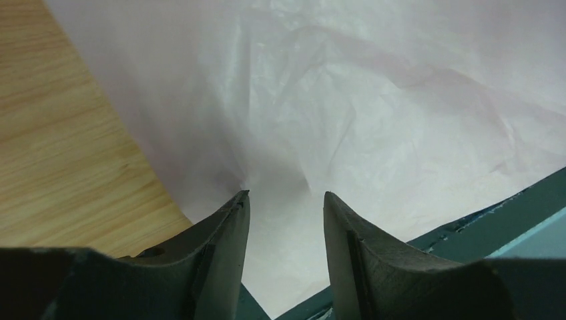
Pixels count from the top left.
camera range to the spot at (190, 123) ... 12.9 cm
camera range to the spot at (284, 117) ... 14.2 cm
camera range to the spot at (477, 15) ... 16.2 cm
